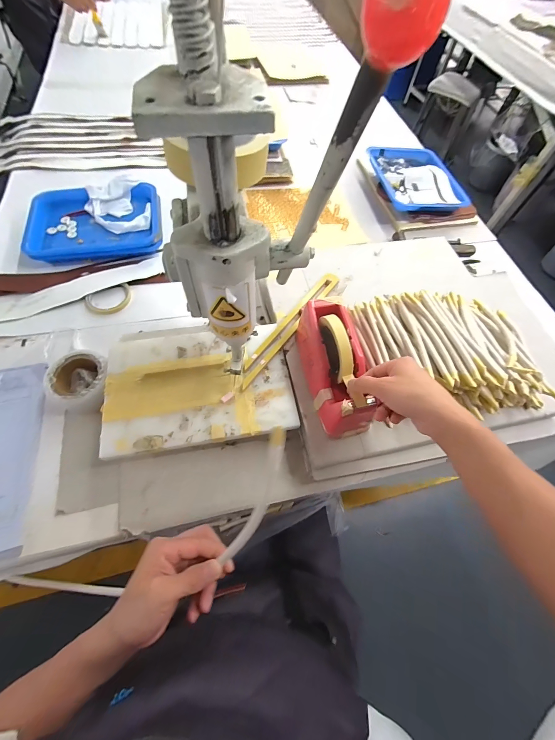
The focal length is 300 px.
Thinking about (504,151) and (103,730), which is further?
(504,151)

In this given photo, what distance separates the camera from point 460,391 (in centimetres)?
43.7

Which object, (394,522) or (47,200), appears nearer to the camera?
(47,200)

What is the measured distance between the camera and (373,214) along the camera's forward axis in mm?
795

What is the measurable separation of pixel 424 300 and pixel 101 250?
0.681 metres

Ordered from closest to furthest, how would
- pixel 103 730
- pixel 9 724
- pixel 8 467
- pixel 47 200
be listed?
1. pixel 103 730
2. pixel 9 724
3. pixel 8 467
4. pixel 47 200

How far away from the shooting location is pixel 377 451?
1.517ft

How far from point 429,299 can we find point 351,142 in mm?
380

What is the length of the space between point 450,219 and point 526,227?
5.552 ft

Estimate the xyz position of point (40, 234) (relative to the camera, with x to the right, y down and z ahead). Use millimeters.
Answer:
(-515, -295, 644)

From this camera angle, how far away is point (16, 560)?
1.351 ft

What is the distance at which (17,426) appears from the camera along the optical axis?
18.96 inches

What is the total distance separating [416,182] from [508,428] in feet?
2.206

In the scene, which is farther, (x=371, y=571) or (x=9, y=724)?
(x=371, y=571)

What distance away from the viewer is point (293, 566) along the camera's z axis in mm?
553

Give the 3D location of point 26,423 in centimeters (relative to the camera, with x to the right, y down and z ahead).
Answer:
(-41.2, 8.8, 48.6)

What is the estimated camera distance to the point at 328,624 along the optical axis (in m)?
0.475

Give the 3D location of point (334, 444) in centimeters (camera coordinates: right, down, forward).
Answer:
(8.8, 11.5, 45.9)

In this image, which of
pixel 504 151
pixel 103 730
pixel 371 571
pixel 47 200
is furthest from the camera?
pixel 504 151

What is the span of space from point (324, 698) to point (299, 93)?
144.7 centimetres

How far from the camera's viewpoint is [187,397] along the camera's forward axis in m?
0.470

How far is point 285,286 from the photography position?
0.593m

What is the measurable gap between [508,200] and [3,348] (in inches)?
89.16
